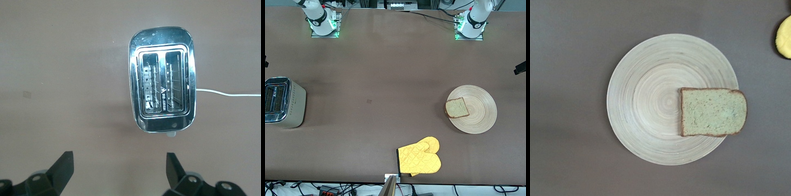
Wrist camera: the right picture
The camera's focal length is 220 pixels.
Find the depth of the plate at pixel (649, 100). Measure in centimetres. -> Roughly 52.2cm
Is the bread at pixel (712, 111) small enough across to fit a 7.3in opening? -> Yes
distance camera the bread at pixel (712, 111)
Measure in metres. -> Roughly 0.486m
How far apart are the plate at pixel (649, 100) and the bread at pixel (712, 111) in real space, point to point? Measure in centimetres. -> Roughly 14.9cm
